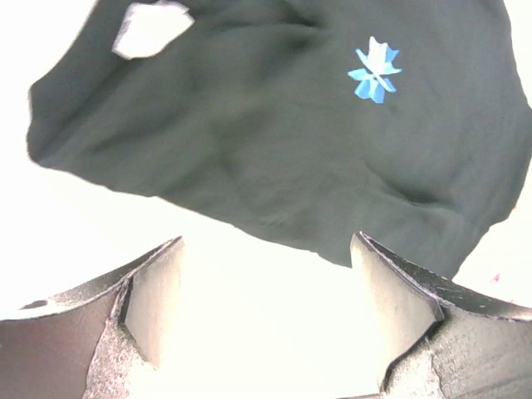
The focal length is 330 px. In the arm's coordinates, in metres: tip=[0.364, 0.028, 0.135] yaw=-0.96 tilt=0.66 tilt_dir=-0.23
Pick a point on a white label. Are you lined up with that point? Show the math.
White label: at (150, 25)
Going straight down, the gripper lands at: (184, 161)
Offset right in the picture ≈ -0.012 m
Offset up in the picture ≈ 0.093 m
Picture right, in the arm's axes = (cos(yaw), sin(yaw)) = (cos(-0.96), sin(-0.96)) = (0.574, -0.819)
Picture up, in the arm's axes = (-sin(yaw), cos(yaw)) = (0.819, 0.574)
Move = offset right · picture right + offset up · picture up = -0.012 · (0.574, -0.819) + 0.093 · (0.819, 0.574) = (0.069, 0.063) m
New position = tip + move = (0.364, 0.028) + (0.069, 0.063) = (0.433, 0.091) m
Length of the move = √(0.069² + 0.063²) = 0.093 m
Lined up (within 0.02 m)? 0.093 ≥ 0.02, so no
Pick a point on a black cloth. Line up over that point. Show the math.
Black cloth: at (244, 126)
Going straight down, the gripper lands at: (184, 161)
Offset right in the picture ≈ 0.052 m
Offset up in the picture ≈ 0.021 m
Picture right, in the arm's axes = (cos(yaw), sin(yaw)) = (cos(-0.96), sin(-0.96)) = (0.574, -0.819)
Picture up, in the arm's axes = (-sin(yaw), cos(yaw)) = (0.819, 0.574)
Move = offset right · picture right + offset up · picture up = 0.052 · (0.574, -0.819) + 0.021 · (0.819, 0.574) = (0.047, -0.031) m
New position = tip + move = (0.364, 0.028) + (0.047, -0.031) = (0.411, -0.003) m
Length of the move = √(0.047² + (-0.031)²) = 0.056 m
Lined up to begin with (within 0.02 m)? 0.056 ≥ 0.02, so no
